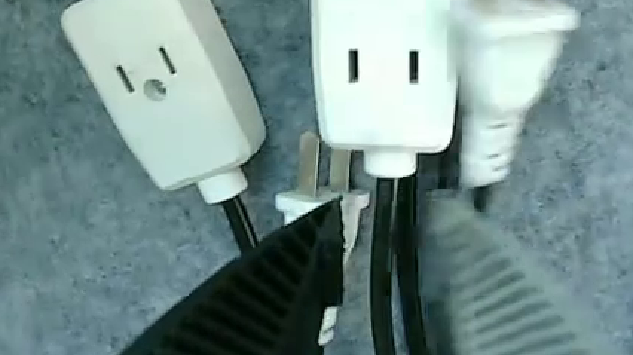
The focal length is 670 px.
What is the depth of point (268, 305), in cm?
10.4
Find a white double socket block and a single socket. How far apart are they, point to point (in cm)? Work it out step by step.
White double socket block: pixel (367, 25), depth ≈ 13.5 cm
Single socket: pixel (164, 77), depth ≈ 15.3 cm
Offset in the image plane ≈ 4.8 cm
Depth offset = 15.3 - 13.5 = 1.8 cm
Total distance = sqrt(offset in the image plane^2 + depth offset^2) = sqrt(4.8^2 + 1.8^2) = 5.1 cm
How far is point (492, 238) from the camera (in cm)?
11.8
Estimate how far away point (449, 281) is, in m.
0.106
